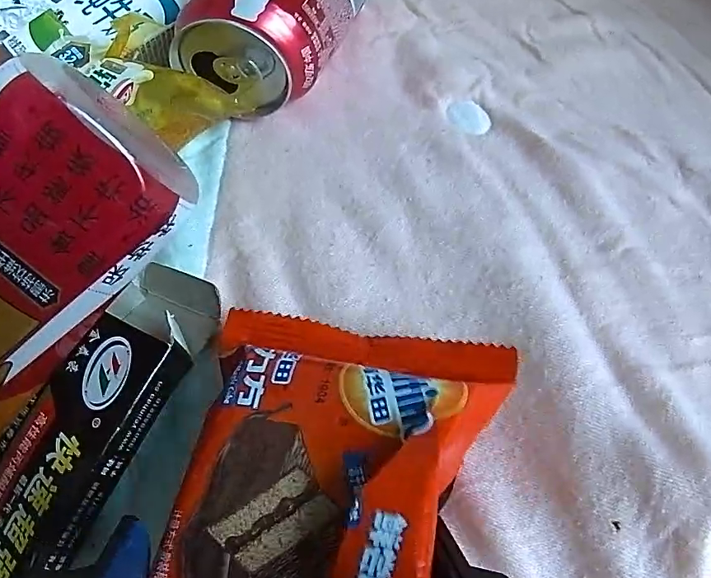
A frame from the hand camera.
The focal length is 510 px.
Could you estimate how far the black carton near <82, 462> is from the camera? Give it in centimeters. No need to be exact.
12
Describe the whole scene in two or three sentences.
Several food packages and boxes are gathered on the left side of a wrinkled, pale pink cloth. They include an orange snack packet with a picture of a chocolate-coated layered cake, an open black box, a red printed container, a yellow wrapper and a red drink can. The right side of the cloth is mostly bare, apart from a small white round spot or disc.
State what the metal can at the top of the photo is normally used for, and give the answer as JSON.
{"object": "metal can", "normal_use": "holding a drink"}
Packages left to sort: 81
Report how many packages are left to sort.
81 packages
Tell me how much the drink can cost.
I can't tell the can's price from the photo.
